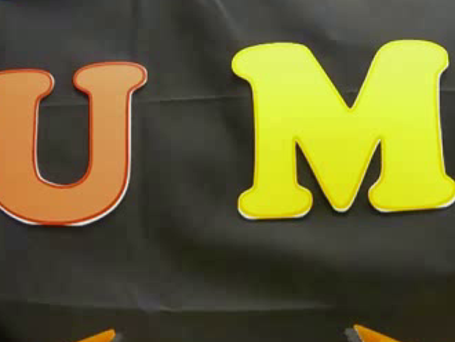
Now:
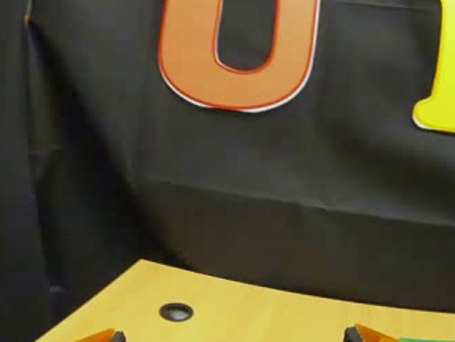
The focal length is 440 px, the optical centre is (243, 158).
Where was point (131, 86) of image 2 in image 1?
out of view
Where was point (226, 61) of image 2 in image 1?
[48, 176]
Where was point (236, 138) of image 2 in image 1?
[69, 252]
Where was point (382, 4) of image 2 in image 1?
[193, 98]
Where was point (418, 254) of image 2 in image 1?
[274, 340]
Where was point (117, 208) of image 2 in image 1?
out of view
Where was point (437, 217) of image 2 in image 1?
[284, 301]
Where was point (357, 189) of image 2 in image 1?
[195, 287]
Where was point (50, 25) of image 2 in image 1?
out of view
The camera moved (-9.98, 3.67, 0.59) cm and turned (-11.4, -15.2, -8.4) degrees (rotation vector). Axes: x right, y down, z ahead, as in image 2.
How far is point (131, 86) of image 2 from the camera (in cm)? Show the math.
Same point in image 1: out of view, so can't triangulate
Depth ≈ 74.7 cm
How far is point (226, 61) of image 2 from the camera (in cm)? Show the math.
Same point in image 1: (48, 176)
Lens distortion: too large to triangulate
Depth ≈ 73.6 cm
